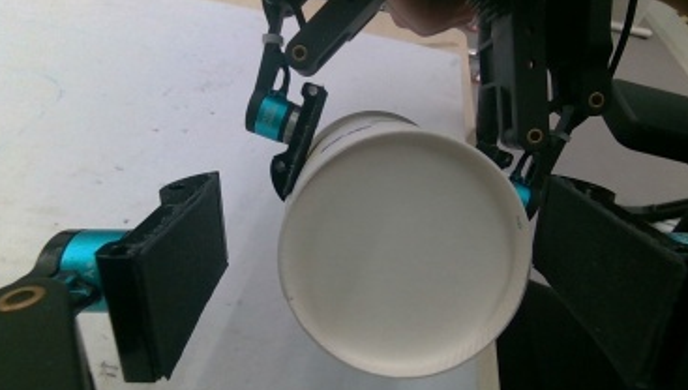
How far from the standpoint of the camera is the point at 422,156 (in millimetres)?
76

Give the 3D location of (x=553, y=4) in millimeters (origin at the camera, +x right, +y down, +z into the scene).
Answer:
(70, -64, 135)

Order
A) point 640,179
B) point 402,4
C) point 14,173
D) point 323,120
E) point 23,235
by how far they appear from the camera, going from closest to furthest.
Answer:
point 402,4, point 23,235, point 14,173, point 323,120, point 640,179

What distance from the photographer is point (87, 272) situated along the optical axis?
7.5 centimetres

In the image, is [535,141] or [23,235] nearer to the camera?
[535,141]

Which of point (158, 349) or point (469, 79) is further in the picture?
point (469, 79)

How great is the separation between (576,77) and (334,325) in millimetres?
117

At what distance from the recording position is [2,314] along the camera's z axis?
60 millimetres

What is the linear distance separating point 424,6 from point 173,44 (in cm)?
28.3

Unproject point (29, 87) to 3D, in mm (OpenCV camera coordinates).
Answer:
(-234, -80, 299)

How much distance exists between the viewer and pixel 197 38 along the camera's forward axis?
382 millimetres

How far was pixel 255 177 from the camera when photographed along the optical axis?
267 millimetres

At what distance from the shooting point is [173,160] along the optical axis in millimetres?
268

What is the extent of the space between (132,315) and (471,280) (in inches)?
2.45

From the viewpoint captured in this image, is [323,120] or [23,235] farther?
[323,120]

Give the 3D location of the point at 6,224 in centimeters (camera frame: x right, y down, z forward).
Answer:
(-18.2, 1.6, 21.8)

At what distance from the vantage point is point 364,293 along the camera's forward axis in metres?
0.08

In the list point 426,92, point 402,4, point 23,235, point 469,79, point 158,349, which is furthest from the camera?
point 469,79

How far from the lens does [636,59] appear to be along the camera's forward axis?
190.0 centimetres

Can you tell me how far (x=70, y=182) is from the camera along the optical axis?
0.24 meters

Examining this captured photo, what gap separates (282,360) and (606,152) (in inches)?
58.53

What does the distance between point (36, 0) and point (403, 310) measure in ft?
1.60

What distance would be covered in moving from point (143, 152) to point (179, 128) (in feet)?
0.11
